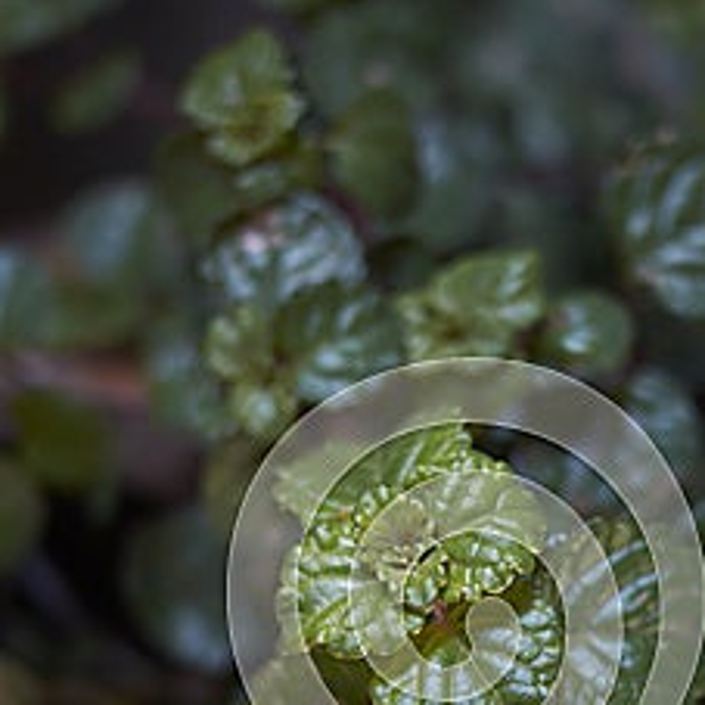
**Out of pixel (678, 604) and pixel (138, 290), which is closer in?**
pixel (678, 604)

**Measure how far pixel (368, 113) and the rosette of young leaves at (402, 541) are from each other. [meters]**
0.080 m

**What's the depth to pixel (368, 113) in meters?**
0.274 m

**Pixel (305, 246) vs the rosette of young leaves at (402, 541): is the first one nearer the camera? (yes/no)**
no

